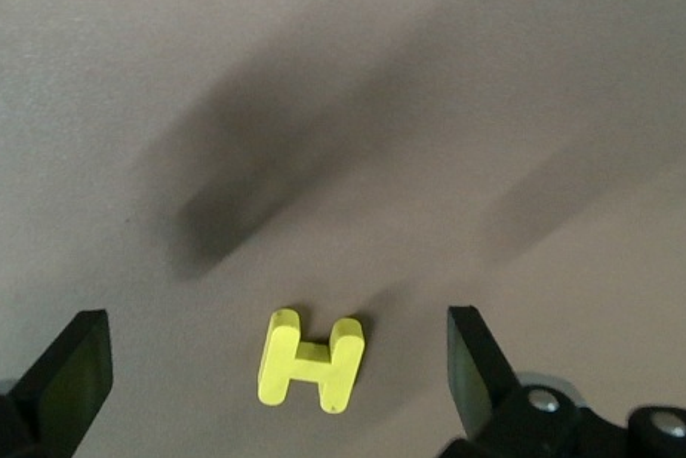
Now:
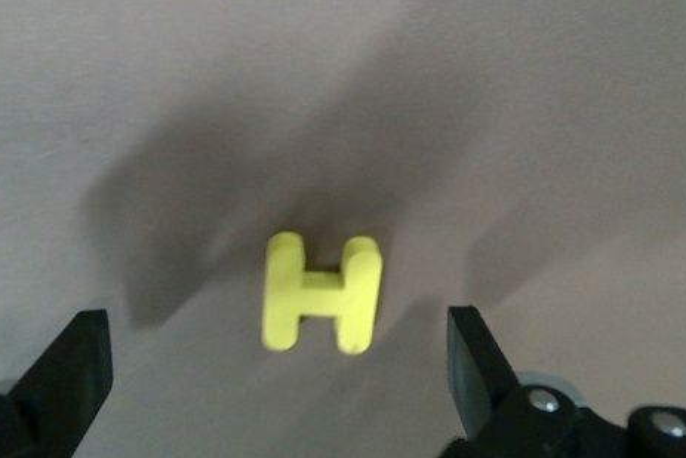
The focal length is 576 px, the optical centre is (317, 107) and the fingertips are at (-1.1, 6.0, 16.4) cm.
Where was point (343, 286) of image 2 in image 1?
[329, 359]
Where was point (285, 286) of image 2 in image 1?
[281, 356]
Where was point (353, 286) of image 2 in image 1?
[338, 360]
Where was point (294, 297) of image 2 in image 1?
[286, 365]
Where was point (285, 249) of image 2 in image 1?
[284, 326]
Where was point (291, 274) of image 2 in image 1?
[286, 347]
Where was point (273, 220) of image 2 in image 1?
[277, 291]
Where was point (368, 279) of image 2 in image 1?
[351, 355]
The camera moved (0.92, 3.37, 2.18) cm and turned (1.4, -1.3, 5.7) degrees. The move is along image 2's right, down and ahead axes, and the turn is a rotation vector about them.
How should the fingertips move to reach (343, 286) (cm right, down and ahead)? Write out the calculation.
Same point in image 1: (329, 359)
Lens distortion: small
Without the rotation = (329, 359) rotated by (-1.4, 1.3, -5.7) degrees = (368, 373)
Shift in y = 373 - 286 = 87 px
Pixels from centre = 373 - 107 = 266 px
Depth = (focal length · move down - pixels from centre · move ahead) / shift = (576 · 3.37 - 266 · 2.18) / 87 = (1941.12 - 579.88) / 87 = 1361.24 / 87 = 15.6 cm
Right of the camera = (x - centre x) · depth / focal length = (343 - 317) · 15.6 / 576 = 0.7 cm
Down from the camera = (y - centre y) · depth / focal length = (286 - 107) · 15.6 / 576 = 4.8 cm
From the fingertips = (right, down, depth) - fingertips = (0.7, 4.8, 15.6) - (-1.1, 6.0, 16.4) = (1.8, -1.2, -0.8) cm
Between the fingers? maybe
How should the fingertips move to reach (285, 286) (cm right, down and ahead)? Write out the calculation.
Same point in image 1: (281, 356)
Lens distortion: small
Without the rotation = (281, 356) rotated by (-1.4, 1.3, -5.7) degrees = (320, 374)
Shift in y = 374 - 286 = 88 px
Pixels from centre = 374 - 107 = 267 px
Depth = (focal length · move down - pixels from centre · move ahead) / shift = (576 · 3.37 - 267 · 2.18) / 88 = (1941.12 - 582.06) / 88 = 1359.06 / 88 = 15.4 cm
Right of the camera = (x - centre x) · depth / focal length = (285 - 317) · 15.4 / 576 = -0.9 cm
Down from the camera = (y - centre y) · depth / focal length = (286 - 107) · 15.4 / 576 = 4.8 cm
From the fingertips = (right, down, depth) - fingertips = (-0.9, 4.8, 15.4) - (-1.1, 6.0, 16.4) = (0.2, -1.2, -1.0) cm
Between the fingers? maybe
